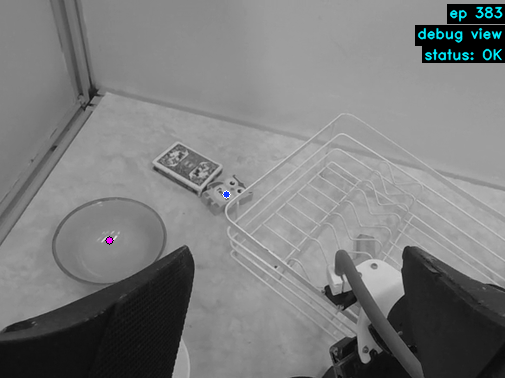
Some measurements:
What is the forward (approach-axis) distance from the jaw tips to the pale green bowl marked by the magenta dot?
7.4 inches

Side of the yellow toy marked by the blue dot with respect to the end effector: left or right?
Left

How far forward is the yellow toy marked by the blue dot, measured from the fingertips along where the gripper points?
11.9 inches

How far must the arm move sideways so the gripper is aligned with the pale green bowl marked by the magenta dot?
Left: 9.3 inches

